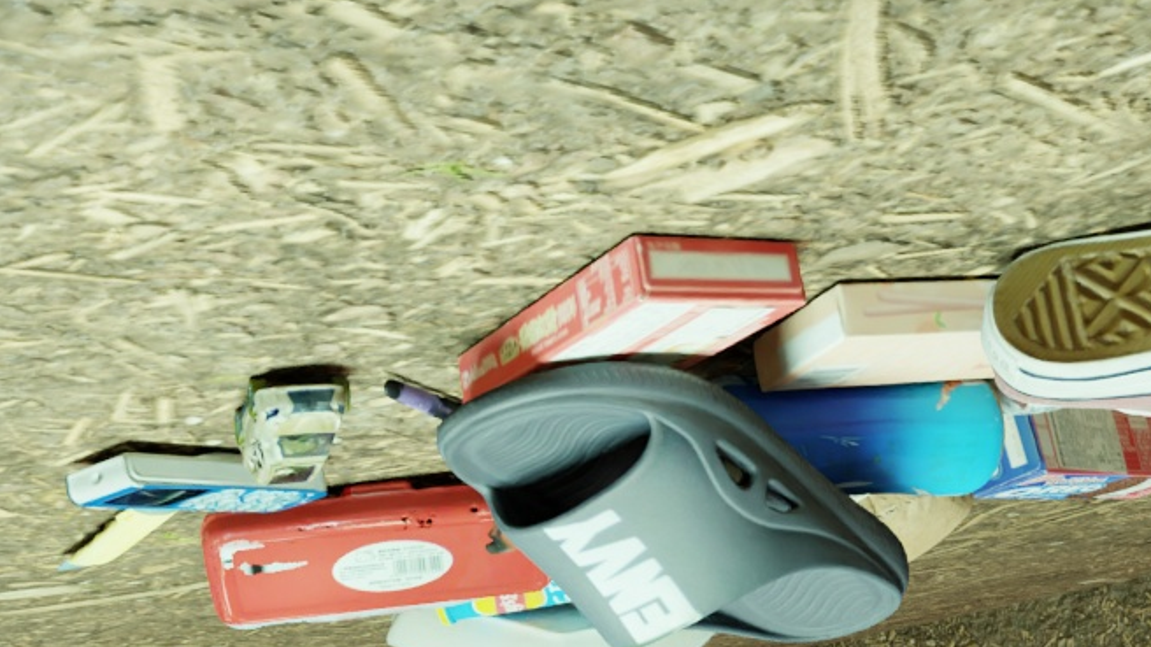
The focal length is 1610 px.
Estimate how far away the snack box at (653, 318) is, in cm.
64.4
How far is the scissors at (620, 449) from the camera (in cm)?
84.7
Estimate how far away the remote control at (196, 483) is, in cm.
79.5
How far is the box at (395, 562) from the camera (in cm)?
95.9
